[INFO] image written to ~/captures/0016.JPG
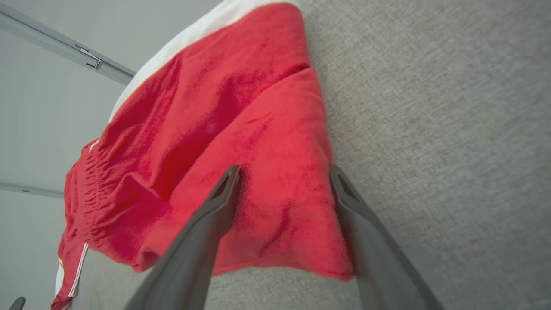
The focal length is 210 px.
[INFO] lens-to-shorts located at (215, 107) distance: 11.7 centimetres.
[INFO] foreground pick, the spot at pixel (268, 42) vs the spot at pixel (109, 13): The spot at pixel (268, 42).
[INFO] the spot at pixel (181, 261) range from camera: 6.1 centimetres.
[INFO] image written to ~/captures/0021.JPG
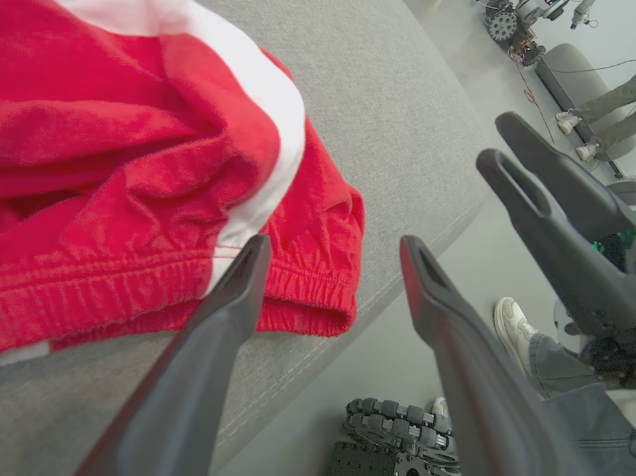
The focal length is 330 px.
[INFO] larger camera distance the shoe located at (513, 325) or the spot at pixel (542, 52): The spot at pixel (542, 52).
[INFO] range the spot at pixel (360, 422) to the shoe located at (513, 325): 65.5 centimetres.
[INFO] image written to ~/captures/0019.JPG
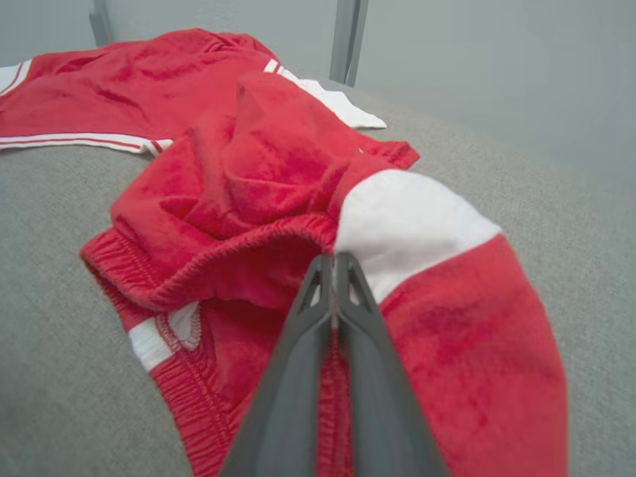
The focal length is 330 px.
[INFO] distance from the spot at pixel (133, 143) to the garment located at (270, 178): 16.1 centimetres.
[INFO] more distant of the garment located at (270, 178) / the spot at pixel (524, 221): The spot at pixel (524, 221).
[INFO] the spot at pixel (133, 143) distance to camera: 23.8 centimetres.
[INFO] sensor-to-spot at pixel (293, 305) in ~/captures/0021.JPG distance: 14.6 centimetres.
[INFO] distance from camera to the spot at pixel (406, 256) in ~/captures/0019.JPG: 9.9 centimetres.
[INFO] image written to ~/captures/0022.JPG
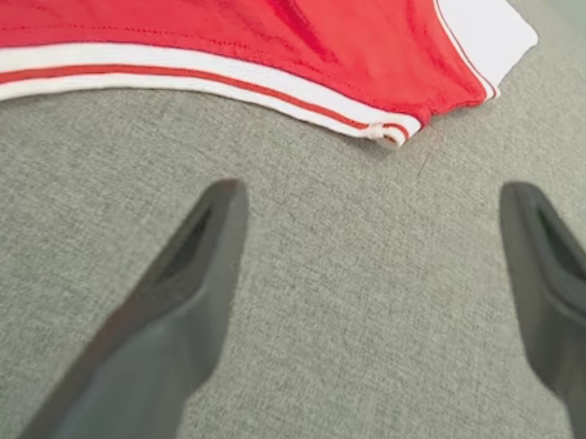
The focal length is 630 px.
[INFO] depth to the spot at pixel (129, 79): 18.5 centimetres.
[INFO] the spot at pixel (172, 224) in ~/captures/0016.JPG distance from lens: 13.1 centimetres.
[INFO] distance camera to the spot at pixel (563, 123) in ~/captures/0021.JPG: 222.4 centimetres.
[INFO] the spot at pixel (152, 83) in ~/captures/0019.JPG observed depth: 29.0 centimetres.
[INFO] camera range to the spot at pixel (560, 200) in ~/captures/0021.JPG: 13.0 centimetres.
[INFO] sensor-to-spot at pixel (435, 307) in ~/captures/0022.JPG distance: 22.3 centimetres.
